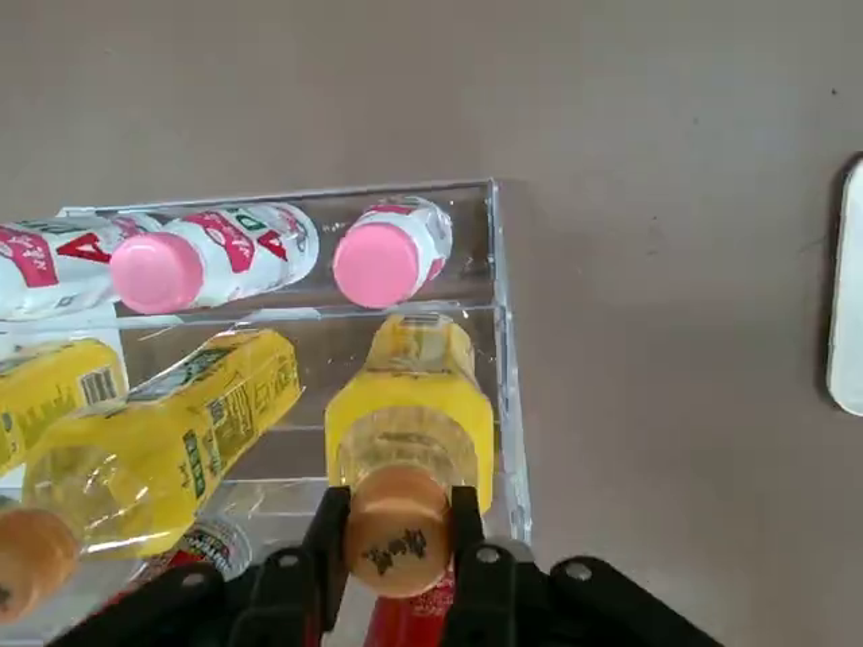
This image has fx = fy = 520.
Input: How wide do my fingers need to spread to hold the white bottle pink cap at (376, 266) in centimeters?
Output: 4.1 cm or so.
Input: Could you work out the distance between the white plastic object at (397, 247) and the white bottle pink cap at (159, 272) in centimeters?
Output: I'd say 11.8 cm.
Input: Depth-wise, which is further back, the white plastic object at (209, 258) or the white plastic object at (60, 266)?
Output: My answer is the white plastic object at (60, 266).
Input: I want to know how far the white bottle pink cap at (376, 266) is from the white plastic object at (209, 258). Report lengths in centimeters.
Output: That's roughly 9.6 cm.
